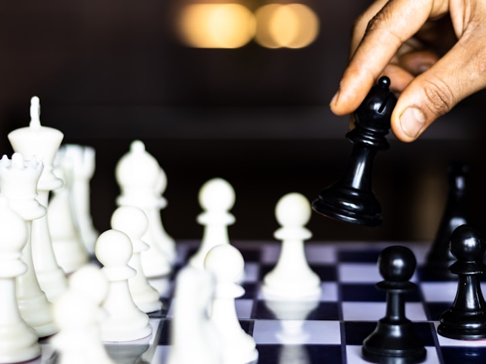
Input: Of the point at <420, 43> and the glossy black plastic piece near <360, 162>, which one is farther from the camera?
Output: point at <420, 43>
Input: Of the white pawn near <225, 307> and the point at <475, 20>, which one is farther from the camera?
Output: point at <475, 20>
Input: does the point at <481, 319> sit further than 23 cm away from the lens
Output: yes
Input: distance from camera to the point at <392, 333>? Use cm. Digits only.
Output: 52.5
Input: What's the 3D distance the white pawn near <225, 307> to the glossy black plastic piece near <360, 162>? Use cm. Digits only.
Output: 10.5
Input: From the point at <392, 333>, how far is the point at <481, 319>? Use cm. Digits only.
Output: 4.6
